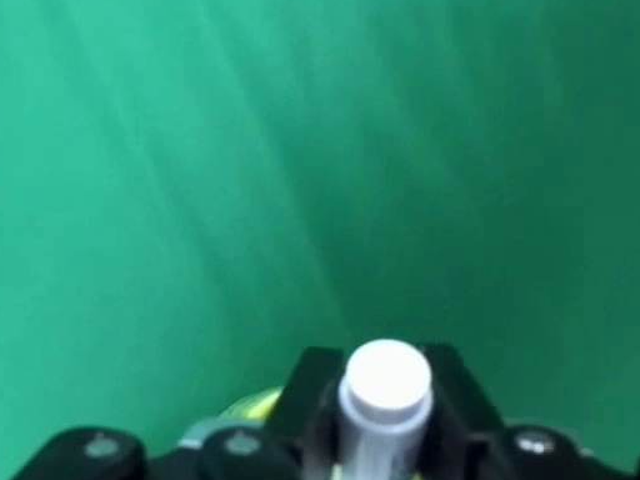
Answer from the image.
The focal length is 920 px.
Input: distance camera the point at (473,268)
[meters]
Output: roughly 0.412 meters
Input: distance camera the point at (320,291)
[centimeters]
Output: roughly 39.5 centimeters
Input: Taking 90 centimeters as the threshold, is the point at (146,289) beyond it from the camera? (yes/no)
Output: no
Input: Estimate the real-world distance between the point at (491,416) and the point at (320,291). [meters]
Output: roughly 0.256 meters
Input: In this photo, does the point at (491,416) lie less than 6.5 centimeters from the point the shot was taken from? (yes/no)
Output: no
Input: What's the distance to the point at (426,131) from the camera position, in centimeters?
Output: roughly 41.8 centimeters
